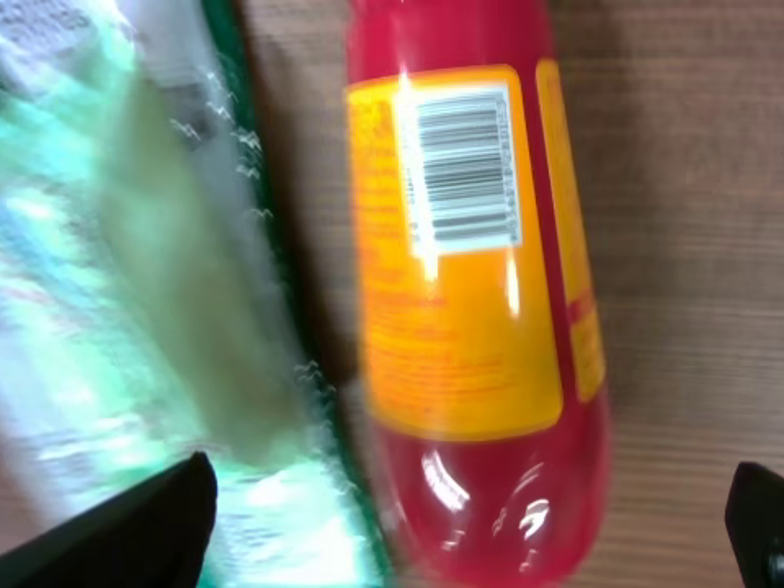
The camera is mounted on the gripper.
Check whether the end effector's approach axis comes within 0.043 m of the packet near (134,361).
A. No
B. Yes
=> A.
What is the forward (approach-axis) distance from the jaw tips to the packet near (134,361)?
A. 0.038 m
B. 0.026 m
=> A.
